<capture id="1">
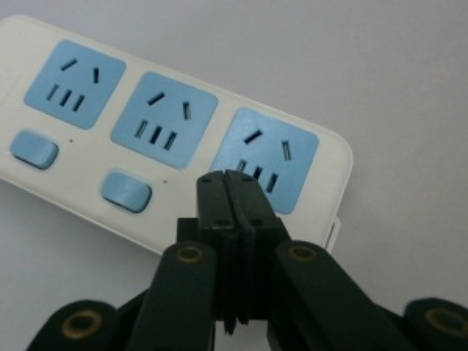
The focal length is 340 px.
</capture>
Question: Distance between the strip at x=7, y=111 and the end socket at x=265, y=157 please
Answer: 108 mm

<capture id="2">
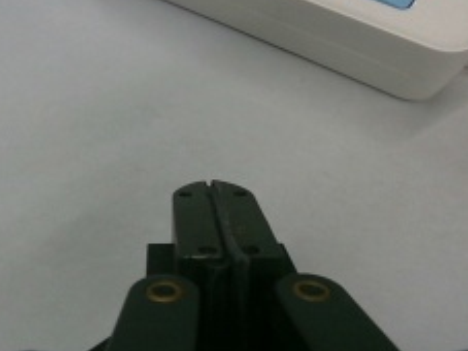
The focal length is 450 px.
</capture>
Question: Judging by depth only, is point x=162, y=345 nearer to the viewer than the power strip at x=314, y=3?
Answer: yes

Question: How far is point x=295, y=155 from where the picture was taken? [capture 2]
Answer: 163 mm

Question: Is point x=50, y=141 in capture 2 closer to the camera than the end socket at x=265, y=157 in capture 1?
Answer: no

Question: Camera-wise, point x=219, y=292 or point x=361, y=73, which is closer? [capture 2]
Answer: point x=219, y=292

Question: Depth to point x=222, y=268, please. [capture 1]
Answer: 78 mm

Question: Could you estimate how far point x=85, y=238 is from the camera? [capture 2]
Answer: 147 mm

